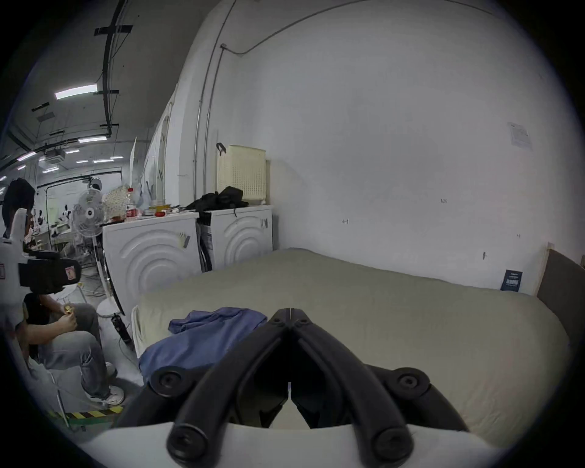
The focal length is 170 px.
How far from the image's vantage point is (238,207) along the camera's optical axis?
3.738 ft

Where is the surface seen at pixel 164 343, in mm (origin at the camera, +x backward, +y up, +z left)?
(-343, -314, 368)

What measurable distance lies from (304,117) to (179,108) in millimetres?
1525

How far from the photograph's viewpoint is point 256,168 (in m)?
1.341

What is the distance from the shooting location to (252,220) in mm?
1235

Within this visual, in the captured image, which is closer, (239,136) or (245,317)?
(245,317)

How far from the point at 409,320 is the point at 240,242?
107.8cm

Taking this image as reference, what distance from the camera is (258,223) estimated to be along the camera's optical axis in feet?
4.215

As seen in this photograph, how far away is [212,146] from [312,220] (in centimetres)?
139.1

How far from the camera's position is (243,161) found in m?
1.244

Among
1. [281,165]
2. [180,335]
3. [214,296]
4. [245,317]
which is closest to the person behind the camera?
[180,335]

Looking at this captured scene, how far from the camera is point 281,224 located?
4.938 feet

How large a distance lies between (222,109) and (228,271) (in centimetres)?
188.4

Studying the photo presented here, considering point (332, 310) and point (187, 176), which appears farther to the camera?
point (187, 176)

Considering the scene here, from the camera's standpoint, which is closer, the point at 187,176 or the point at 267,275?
the point at 267,275

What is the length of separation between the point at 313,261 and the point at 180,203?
4.664 feet

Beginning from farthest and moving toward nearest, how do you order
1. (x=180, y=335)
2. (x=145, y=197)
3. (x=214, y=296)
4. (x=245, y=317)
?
(x=145, y=197) > (x=214, y=296) > (x=245, y=317) > (x=180, y=335)

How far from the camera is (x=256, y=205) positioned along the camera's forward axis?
139.9 centimetres

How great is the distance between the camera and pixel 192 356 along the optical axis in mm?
342

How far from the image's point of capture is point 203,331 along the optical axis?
43.2cm

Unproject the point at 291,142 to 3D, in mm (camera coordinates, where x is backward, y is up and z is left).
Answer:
(-1306, 759, 7)

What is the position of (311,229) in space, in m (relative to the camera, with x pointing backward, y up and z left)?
(-1.326, 0.040, -0.143)

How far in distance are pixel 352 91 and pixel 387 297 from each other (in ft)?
4.322
